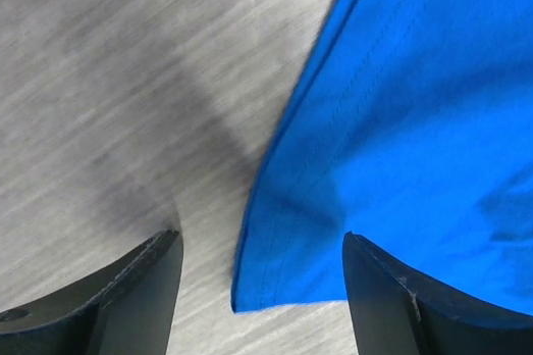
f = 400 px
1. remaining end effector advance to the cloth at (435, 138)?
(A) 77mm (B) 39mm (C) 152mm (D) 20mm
D
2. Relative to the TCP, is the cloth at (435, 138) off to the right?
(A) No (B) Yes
B
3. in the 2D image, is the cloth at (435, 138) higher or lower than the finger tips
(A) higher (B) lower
A
